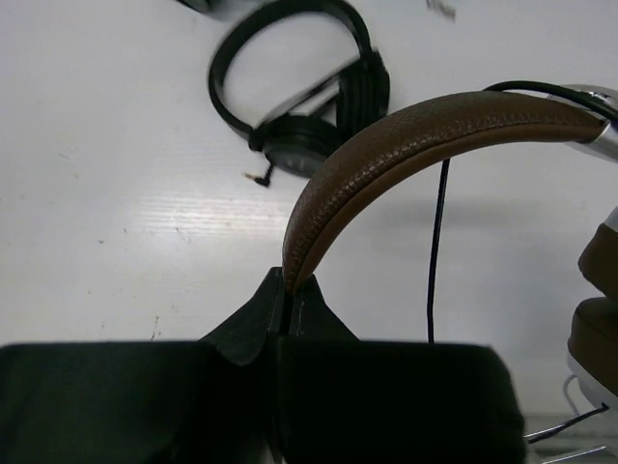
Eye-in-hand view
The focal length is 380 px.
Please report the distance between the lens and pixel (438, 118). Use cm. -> The depth is 10.3 centimeters.
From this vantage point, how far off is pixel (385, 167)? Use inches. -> I'd say 4.1 inches.
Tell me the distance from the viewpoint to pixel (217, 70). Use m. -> Roughly 0.344 meters.
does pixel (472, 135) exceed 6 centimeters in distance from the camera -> Yes
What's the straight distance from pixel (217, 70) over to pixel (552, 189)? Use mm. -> That's roughly 331 millimeters.
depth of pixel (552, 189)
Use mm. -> About 353 millimeters.
